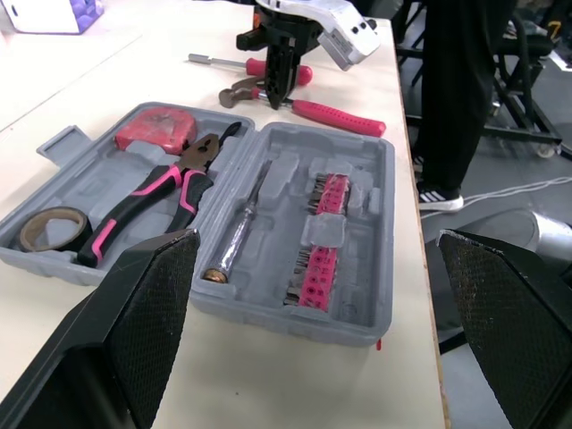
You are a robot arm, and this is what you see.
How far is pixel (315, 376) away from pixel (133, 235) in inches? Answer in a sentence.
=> The straight-line distance between pixel (315, 376) and pixel (133, 235) is 5.7 in.
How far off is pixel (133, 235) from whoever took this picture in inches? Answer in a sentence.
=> Pixel (133, 235) sits 9.2 in from the camera.
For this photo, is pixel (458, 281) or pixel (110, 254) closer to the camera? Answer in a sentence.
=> Comparing how far pixel (458, 281) and pixel (110, 254) are from the camera, the nearer is pixel (458, 281).
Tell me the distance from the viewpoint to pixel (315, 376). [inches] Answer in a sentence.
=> In this image, the depth of pixel (315, 376) is roughly 7.1 in.
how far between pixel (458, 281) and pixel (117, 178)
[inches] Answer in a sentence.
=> Going straight from pixel (458, 281) to pixel (117, 178) covers 10.1 in.
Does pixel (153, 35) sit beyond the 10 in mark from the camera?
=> Yes
